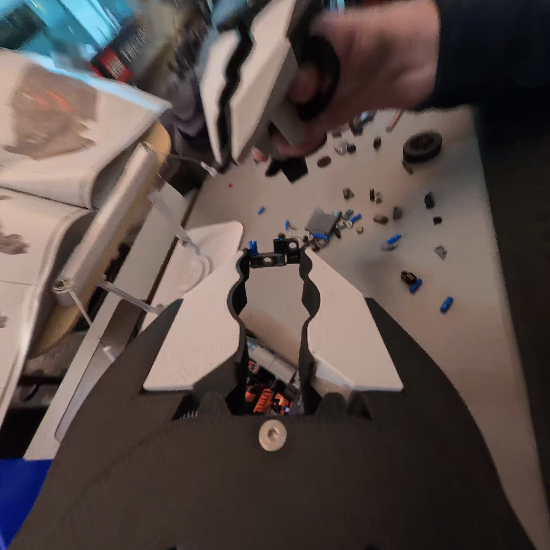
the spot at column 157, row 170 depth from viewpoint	312 millimetres
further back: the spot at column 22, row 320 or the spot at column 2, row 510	the spot at column 2, row 510
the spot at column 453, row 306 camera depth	217 millimetres
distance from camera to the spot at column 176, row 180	538 millimetres
